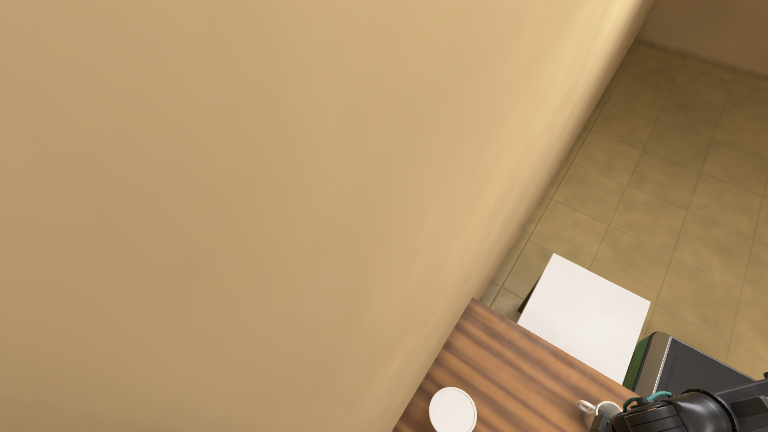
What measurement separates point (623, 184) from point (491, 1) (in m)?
2.67

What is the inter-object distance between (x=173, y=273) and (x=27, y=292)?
0.04 metres

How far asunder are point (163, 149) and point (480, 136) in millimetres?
297

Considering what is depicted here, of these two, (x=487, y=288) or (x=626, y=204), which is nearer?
(x=487, y=288)

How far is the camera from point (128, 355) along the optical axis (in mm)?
114

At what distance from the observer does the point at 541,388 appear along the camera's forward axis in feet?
3.72

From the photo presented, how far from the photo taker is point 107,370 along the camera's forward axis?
0.362ft

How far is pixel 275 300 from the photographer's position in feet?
0.57

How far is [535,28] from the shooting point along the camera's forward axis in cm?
33.4

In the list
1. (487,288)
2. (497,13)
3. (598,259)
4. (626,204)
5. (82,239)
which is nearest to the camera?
(82,239)

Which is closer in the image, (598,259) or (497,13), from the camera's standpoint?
(497,13)

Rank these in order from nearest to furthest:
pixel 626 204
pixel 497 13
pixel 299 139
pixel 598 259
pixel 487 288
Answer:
1. pixel 299 139
2. pixel 497 13
3. pixel 487 288
4. pixel 598 259
5. pixel 626 204

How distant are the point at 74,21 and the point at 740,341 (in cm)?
266.7

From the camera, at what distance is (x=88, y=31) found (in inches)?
2.73

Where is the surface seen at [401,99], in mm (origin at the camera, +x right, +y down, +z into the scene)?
(8, -55, 185)

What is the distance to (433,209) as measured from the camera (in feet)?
1.09

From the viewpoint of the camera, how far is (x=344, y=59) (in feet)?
0.44

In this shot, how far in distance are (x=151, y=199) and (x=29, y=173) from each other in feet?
0.09

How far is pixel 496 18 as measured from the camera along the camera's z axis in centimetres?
24.2

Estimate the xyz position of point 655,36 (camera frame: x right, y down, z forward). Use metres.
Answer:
(2.189, -1.447, 3.171)

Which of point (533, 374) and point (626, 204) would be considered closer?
point (533, 374)

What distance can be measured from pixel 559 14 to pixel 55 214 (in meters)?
0.44

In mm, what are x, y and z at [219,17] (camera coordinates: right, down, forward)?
(-37, -45, 89)
